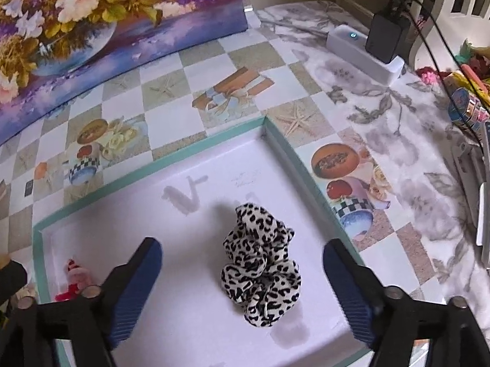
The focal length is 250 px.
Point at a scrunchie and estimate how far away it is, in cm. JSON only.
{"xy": [261, 280], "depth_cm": 17.6}
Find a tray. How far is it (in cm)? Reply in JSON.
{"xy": [193, 358], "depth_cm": 17.0}
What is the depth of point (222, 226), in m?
0.224
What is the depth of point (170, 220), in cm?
23.1
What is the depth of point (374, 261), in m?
0.193
